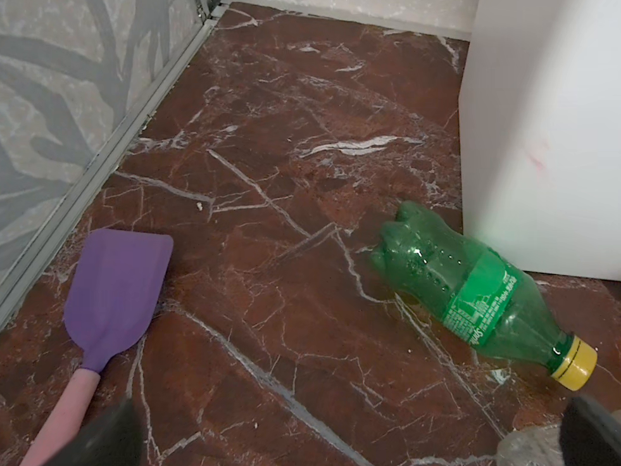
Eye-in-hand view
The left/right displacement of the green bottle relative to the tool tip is 82 millimetres right.
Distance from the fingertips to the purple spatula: 301 millimetres.
